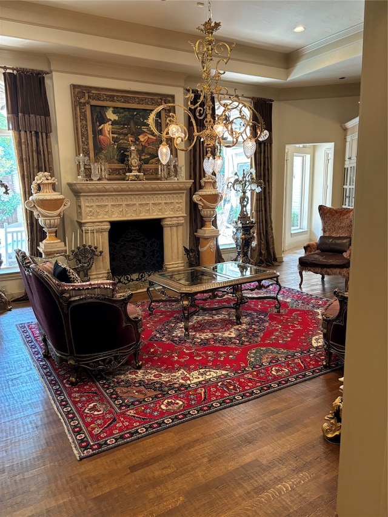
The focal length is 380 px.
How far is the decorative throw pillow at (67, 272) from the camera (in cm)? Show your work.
Edge pixels: (53, 266), (81, 281)
True size ≈ 27.9 cm
Size in the image = √((81 - 53)² + (281 - 266)²) = 32 px
Depth = focal length · true size / size in the image = 380 · 27.9 / 32 = 331.3 cm
